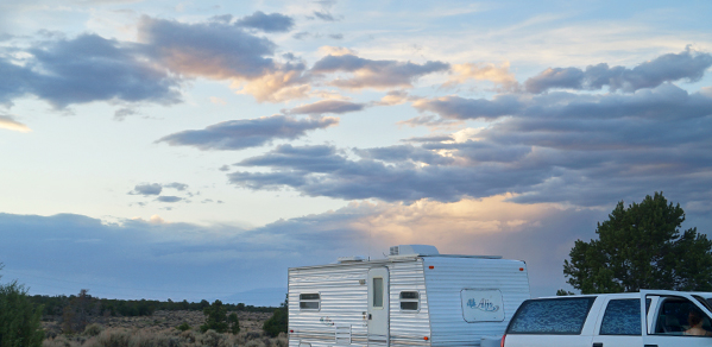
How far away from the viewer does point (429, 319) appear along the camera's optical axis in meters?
13.7

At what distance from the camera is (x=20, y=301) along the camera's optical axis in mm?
9635

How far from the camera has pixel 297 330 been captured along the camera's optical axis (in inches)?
694

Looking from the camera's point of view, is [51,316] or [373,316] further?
[51,316]

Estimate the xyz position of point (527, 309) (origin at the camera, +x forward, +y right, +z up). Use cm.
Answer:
(1274, 303, -241)

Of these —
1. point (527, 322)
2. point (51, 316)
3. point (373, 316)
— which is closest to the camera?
point (527, 322)

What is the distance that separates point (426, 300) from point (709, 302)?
5.14m

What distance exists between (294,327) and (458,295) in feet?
17.0

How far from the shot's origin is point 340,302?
643 inches

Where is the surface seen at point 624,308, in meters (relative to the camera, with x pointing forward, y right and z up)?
(11.22, 4.20, -2.11)

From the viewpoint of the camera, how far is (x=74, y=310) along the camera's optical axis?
4497cm

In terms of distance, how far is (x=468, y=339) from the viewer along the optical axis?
1414cm

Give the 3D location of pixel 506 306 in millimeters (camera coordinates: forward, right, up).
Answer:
(14849, 3114, -2736)

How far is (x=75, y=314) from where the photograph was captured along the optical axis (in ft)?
144

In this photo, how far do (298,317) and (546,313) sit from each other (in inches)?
283

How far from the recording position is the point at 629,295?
36.6 feet

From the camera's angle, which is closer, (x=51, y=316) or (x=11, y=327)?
(x=11, y=327)

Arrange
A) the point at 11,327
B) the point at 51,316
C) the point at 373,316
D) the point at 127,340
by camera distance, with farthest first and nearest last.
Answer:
the point at 51,316, the point at 127,340, the point at 373,316, the point at 11,327

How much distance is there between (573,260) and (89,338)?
734 inches

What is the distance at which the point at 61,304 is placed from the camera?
5277 centimetres

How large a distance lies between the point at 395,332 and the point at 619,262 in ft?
51.4

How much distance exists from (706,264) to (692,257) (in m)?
0.64

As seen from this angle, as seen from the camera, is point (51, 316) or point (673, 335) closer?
point (673, 335)
